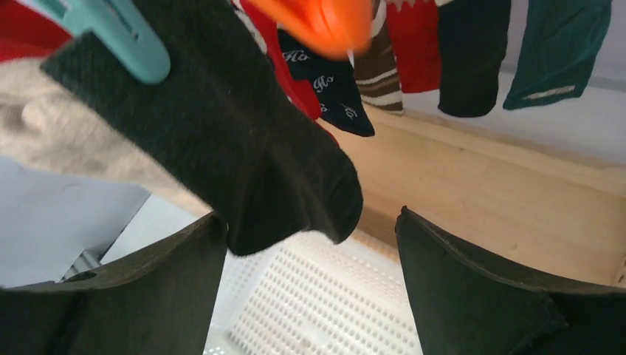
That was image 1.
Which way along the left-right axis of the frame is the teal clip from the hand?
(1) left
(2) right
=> 1
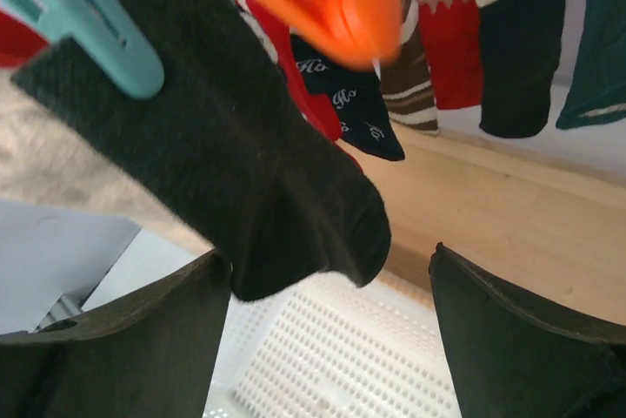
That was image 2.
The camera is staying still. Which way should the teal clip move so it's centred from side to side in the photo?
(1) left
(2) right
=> 2
